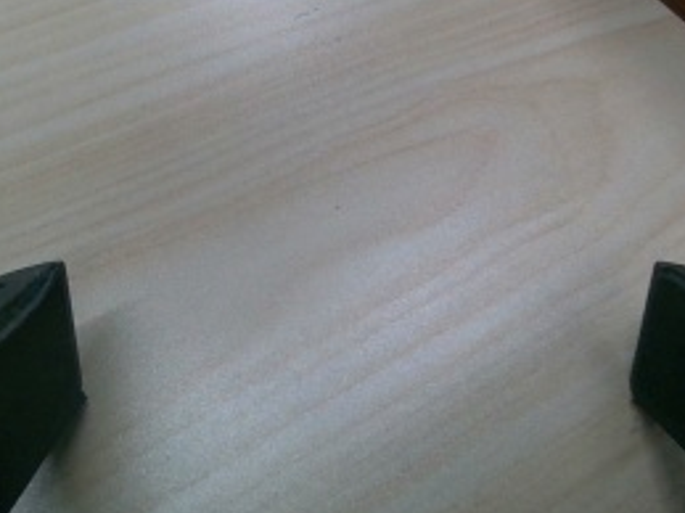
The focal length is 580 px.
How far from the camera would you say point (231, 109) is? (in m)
0.123 m
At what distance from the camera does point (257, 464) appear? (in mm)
91 mm
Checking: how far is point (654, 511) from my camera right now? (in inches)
3.7 in
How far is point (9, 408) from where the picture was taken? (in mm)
63 mm
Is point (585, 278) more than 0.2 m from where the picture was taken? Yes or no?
No
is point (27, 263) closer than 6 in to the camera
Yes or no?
Yes
